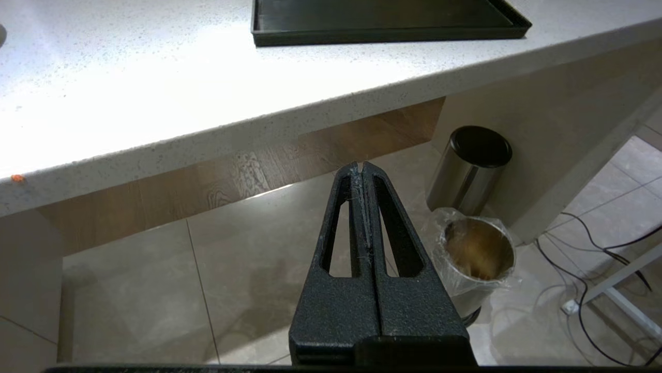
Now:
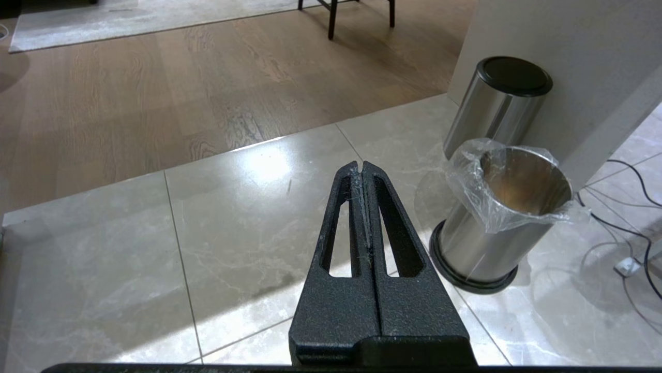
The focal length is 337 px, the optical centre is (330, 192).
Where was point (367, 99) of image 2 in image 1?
[361, 147]
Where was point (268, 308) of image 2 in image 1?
[277, 343]
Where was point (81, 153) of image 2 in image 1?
[114, 202]
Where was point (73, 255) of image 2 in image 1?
[116, 298]
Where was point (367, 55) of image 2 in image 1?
hidden
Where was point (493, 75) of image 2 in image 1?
[462, 145]
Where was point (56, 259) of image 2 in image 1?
[103, 301]
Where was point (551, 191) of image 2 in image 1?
[501, 254]
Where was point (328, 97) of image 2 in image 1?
[326, 145]
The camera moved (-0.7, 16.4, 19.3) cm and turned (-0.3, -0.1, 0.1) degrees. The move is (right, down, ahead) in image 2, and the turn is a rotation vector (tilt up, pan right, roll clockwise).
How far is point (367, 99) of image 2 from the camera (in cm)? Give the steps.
Match in image 1: (361, 147)
Lens distortion: small
Corrected for the turn = (361, 147) rotated by (0.3, 0.1, -0.1) degrees = (362, 145)
Disparity in y = 145 − 99 = 46 px
Pixels from centre = 145 − 192 = -47 px
Depth = (focal length × move down − pixels from centre × move ahead) ÷ disparity = (337 × 16.4 − (-47) × 19.3) ÷ 46 = (5526.8 − (-907.1)) ÷ 46 = 6433.9 ÷ 46 = 139.9 cm
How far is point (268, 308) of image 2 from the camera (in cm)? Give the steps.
Match in image 1: (277, 343)
Lens distortion: small
Corrected for the turn = (277, 343) rotated by (0.3, 0.1, -0.1) degrees = (278, 341)
Disparity in y = 341 − 308 = 33 px
Pixels from centre = 341 − 192 = 149 px
Depth = (focal length × move down − pixels from centre × move ahead) ÷ disparity = (337 × 16.4 − 149 × 19.3) ÷ 33 = (5526.8 − 2875.7) ÷ 33 = 2651.1 ÷ 33 = 80.3 cm
